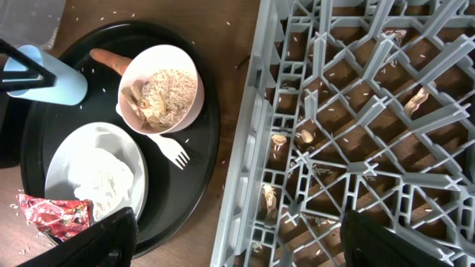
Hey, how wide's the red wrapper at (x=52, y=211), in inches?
About 2.1 in.

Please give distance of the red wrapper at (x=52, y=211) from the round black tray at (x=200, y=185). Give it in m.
It comes to 0.231 m.

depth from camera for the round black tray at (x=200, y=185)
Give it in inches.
Maybe 12.5 in.

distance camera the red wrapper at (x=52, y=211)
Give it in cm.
The depth is 35.2 cm.

